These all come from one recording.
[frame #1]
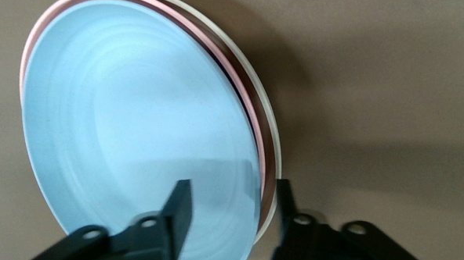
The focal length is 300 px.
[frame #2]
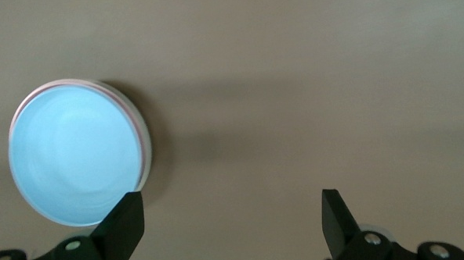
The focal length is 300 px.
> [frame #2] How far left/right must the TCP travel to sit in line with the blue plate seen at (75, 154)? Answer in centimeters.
left by 24.2 centimeters
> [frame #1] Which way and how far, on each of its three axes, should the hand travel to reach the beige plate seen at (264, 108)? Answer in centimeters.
right by 1.7 centimeters, up by 4.6 centimeters, forward by 1.2 centimeters
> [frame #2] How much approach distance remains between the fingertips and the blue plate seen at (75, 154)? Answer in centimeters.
26.5 centimeters
